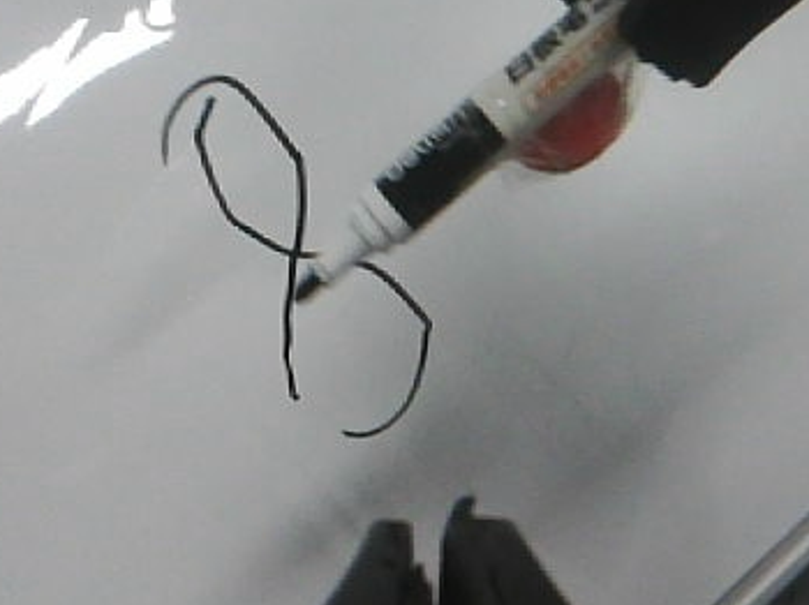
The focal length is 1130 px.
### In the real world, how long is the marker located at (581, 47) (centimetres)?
10.1

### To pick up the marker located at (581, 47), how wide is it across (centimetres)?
1.4

